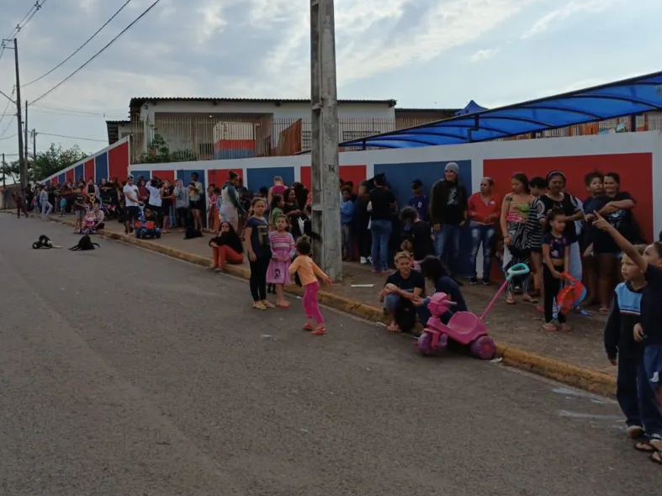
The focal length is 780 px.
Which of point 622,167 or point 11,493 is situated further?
point 622,167

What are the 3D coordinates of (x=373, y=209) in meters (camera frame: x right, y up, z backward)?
(0.69, 0.63, -12.92)

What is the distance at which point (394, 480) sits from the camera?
460 cm

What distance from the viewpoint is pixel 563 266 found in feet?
28.9

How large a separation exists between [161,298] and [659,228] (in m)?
6.57

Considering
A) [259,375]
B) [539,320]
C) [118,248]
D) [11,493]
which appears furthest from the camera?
[118,248]

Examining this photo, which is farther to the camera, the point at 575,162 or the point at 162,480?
the point at 575,162

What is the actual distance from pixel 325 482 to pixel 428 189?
931cm

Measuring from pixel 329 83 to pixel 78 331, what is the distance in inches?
219

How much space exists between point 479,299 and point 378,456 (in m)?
5.96

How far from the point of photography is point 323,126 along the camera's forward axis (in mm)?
11940

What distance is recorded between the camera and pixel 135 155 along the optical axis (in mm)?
35773

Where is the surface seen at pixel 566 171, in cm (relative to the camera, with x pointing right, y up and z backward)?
(318, 103, -1074)

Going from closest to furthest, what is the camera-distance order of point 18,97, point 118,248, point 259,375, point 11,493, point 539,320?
point 11,493, point 259,375, point 539,320, point 118,248, point 18,97

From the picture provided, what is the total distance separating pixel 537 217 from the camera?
9.35m

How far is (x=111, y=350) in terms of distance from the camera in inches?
303

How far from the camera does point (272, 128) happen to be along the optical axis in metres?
28.4

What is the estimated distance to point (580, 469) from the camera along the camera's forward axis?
4921 mm

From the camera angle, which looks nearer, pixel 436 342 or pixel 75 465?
pixel 75 465

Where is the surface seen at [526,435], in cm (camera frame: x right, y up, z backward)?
(136, -131, -553)

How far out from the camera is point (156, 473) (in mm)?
4558

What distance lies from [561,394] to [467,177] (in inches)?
245

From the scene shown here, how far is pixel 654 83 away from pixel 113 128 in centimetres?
4545
